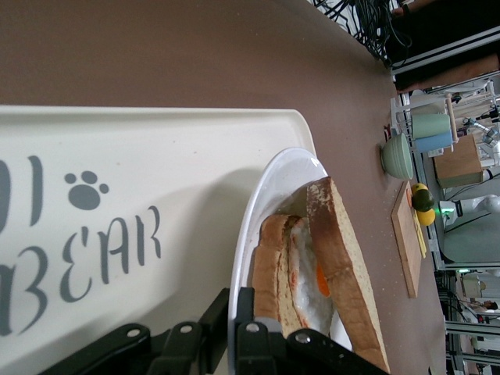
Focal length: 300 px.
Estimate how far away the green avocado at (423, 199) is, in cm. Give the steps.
Actual size ≈ 7.1 cm
Endpoints: (423, 189), (423, 211)
Size in pixels = 211 - 189 = 22 px
Depth = focal length · actual size / size in pixels = 300 · 7.1 / 22 = 96.8 cm
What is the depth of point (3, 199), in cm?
12.1
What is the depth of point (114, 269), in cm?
15.3
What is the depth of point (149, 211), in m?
0.176
